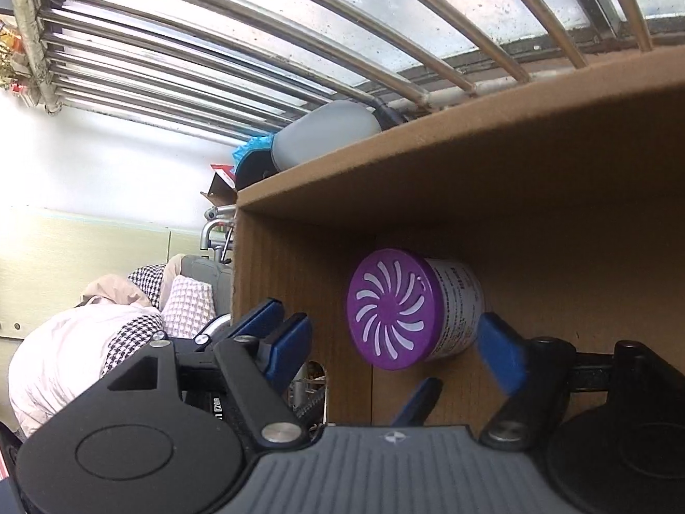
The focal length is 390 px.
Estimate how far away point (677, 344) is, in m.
0.14
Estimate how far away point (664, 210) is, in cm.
14.9
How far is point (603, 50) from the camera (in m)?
0.51
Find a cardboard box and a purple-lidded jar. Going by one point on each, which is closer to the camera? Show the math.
Cardboard box: at (638, 198), depth ≈ 15.5 cm
Purple-lidded jar: at (411, 308), depth ≈ 19.2 cm
Compare the depths: 15.5 < 19.2
Closer: cardboard box
